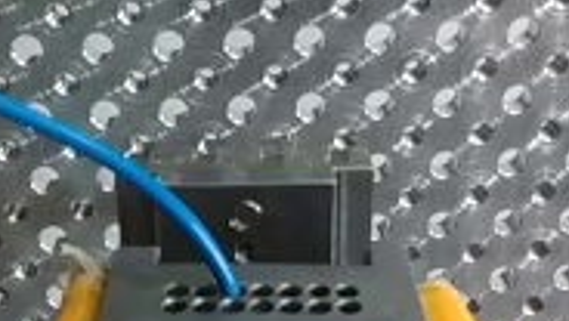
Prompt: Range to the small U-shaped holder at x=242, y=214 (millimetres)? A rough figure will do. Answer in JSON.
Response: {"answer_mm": 156}

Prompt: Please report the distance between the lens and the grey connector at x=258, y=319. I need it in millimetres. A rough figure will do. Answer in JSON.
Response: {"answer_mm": 140}

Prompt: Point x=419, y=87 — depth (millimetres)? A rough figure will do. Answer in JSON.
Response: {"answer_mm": 269}

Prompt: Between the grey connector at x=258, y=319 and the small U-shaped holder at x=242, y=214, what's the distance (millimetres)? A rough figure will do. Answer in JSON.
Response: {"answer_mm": 22}

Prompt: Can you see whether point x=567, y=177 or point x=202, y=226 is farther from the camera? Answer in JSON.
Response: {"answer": "point x=567, y=177"}

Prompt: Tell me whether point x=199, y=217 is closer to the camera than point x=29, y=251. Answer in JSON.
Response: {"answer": true}

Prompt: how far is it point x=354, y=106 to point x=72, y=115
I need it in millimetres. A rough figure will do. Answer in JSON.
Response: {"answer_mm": 82}

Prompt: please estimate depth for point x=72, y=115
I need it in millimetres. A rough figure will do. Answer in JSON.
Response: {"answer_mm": 267}

